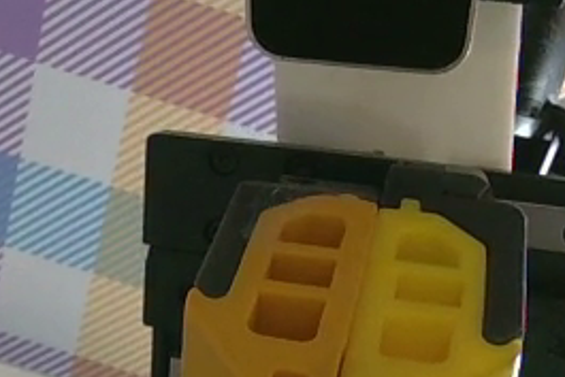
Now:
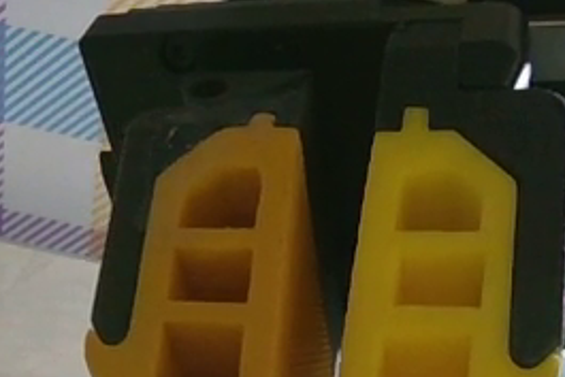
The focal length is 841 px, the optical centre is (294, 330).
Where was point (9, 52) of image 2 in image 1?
[19, 183]
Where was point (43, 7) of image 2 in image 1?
[58, 146]
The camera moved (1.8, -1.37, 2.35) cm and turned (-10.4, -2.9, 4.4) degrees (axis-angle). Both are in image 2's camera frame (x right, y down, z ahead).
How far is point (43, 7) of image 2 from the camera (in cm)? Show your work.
Same point in image 1: (58, 146)
Lens distortion: small
Corrected for the turn = (58, 146) rotated by (10.4, 2.9, -4.4) degrees = (72, 0)
Disparity in x = 72 - 43 = 29 px
Pixels from centre = 72 - 294 = -222 px
Depth = (focal length × move right - pixels from centre × move ahead) / disparity = (841 × 1.8 - (-222) × 2.35) / 29 = (1513.8 - (-521.7)) / 29 = 2035.5 / 29 = 70.2 cm
